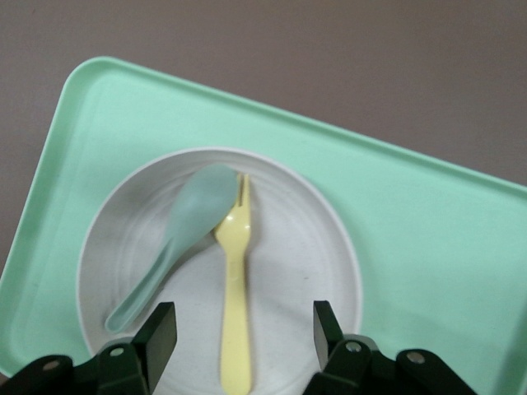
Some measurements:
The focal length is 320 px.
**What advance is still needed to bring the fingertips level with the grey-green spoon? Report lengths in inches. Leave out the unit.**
2.5

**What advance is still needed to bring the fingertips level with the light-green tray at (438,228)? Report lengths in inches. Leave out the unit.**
2.3

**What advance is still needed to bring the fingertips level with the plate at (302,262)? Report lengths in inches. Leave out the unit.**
2.6

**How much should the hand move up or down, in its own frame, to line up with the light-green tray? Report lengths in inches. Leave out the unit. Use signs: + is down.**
-1.3

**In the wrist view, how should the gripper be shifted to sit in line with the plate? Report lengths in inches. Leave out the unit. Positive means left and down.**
-1.5, -0.2

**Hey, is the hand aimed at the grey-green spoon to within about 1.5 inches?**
Nope

